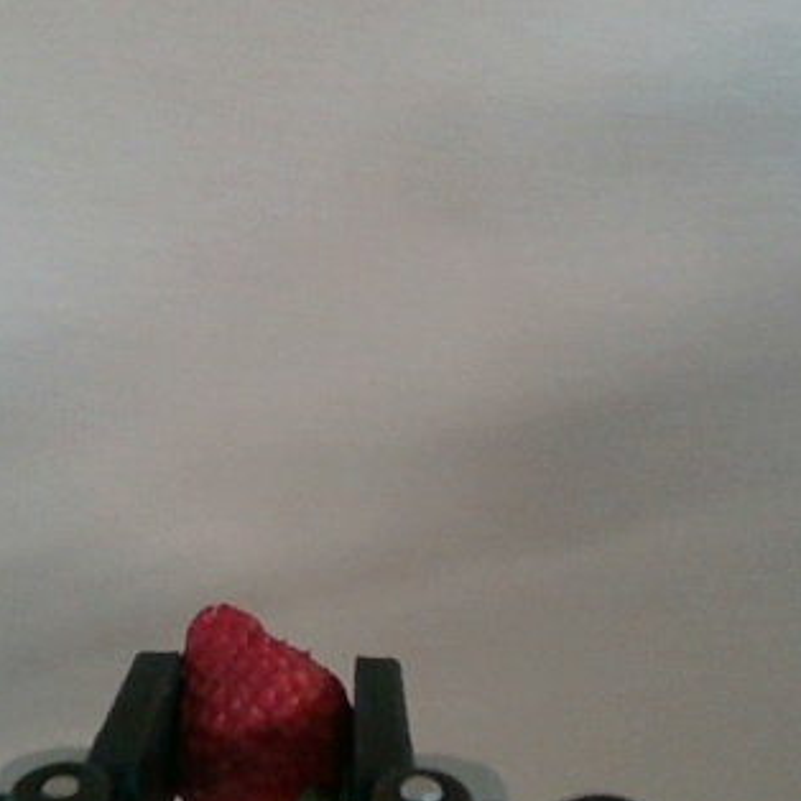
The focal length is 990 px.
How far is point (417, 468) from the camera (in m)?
0.262
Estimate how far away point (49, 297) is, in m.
0.254
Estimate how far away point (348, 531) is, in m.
0.265
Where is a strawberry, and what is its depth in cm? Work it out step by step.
Position in the image: (264, 741)
Edge pixels: (182, 730), (350, 730)
Size in pixels = 350 − 182 = 168 px
True size ≈ 2.4 cm
Depth = focal length × true size ÷ size in pixels = 990 × 2.4 ÷ 168 = 14.1 cm
